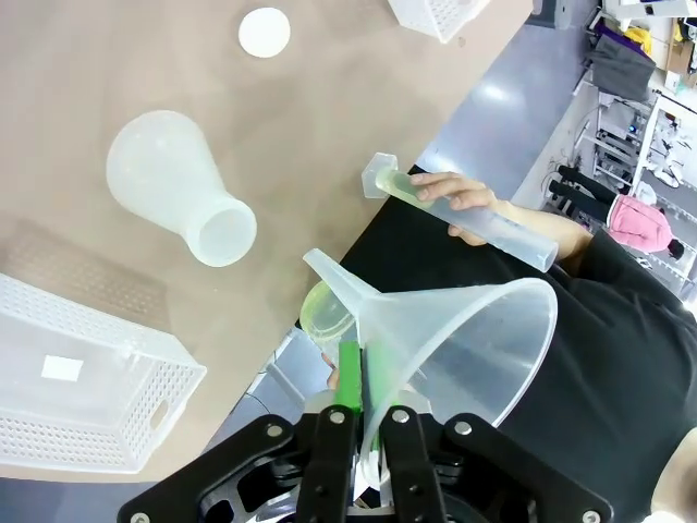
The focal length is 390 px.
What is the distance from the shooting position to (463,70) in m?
0.581

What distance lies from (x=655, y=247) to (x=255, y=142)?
432.0 cm

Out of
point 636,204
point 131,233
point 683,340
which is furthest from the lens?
point 636,204

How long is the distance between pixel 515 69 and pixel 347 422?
2829 millimetres

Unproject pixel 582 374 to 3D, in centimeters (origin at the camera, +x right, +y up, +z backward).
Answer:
(32.5, -14.9, -47.7)

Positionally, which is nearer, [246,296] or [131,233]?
[131,233]

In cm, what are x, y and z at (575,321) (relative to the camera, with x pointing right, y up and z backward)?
(33.2, -7.9, -51.7)

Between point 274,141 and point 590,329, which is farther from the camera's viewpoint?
point 590,329

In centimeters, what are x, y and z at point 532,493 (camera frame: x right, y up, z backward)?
(4.1, -5.1, -7.3)

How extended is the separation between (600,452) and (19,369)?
0.728m

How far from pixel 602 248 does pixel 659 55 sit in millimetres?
3499

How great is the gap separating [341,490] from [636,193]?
17.142 ft

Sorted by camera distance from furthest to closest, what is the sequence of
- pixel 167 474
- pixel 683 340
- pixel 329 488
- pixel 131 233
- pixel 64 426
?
1. pixel 167 474
2. pixel 683 340
3. pixel 64 426
4. pixel 131 233
5. pixel 329 488

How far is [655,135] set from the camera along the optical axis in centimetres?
353.9

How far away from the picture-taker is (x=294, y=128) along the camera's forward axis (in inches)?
17.24

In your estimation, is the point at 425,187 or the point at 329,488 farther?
the point at 425,187

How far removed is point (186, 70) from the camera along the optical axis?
0.317 m

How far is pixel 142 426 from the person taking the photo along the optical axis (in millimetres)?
456

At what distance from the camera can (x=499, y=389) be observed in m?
0.157

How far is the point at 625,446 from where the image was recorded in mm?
400

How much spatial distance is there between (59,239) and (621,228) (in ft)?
14.447

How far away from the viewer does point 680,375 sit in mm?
416

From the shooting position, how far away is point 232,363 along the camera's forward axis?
58.1cm
